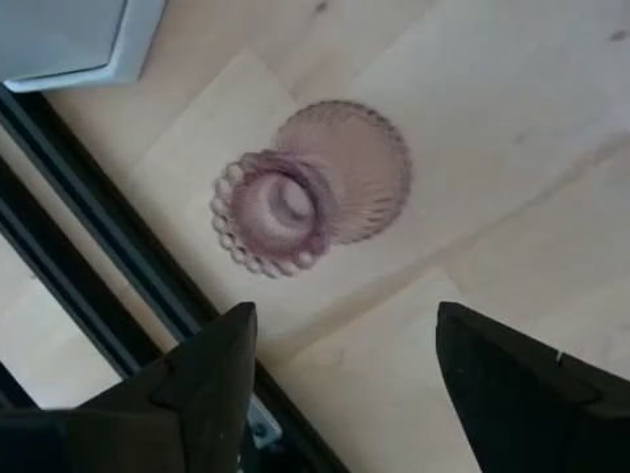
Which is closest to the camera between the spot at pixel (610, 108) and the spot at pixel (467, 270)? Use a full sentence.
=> Of the spot at pixel (610, 108) and the spot at pixel (467, 270), the camera is closer to the spot at pixel (610, 108).
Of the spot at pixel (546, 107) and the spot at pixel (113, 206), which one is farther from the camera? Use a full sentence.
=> Of the spot at pixel (113, 206) and the spot at pixel (546, 107), the more distant from the viewpoint is the spot at pixel (113, 206).
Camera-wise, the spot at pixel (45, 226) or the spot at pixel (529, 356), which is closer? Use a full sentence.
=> The nearer to the camera, of the spot at pixel (45, 226) and the spot at pixel (529, 356), is the spot at pixel (529, 356).
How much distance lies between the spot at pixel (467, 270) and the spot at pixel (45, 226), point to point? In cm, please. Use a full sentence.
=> The real-world distance between the spot at pixel (467, 270) and the spot at pixel (45, 226) is approximately 25.5 cm.
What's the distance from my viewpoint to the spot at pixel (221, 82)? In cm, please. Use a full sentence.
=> The range from the camera to the spot at pixel (221, 82) is 21.0 cm.
